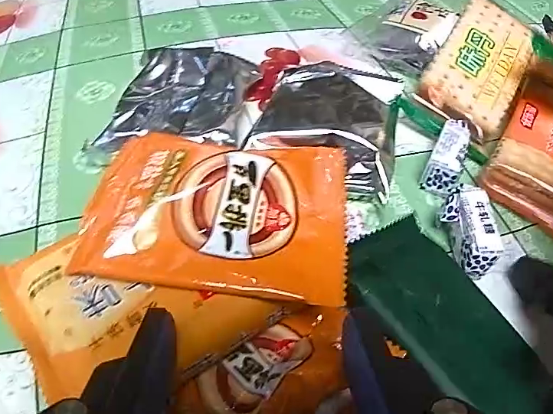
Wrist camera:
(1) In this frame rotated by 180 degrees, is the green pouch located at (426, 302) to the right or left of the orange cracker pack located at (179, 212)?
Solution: Left
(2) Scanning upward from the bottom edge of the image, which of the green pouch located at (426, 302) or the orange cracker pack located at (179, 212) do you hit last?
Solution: The orange cracker pack
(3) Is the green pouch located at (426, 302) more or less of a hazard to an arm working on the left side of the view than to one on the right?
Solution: Less
